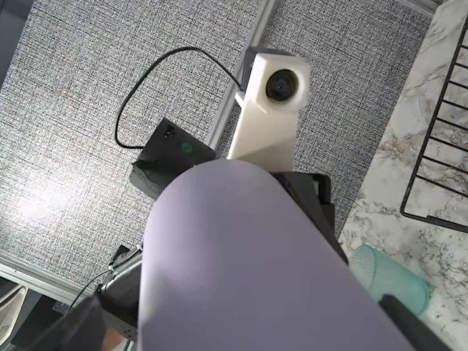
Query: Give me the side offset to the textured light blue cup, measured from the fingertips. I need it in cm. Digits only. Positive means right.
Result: 20.9
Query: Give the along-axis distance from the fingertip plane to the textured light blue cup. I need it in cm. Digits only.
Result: 23.5
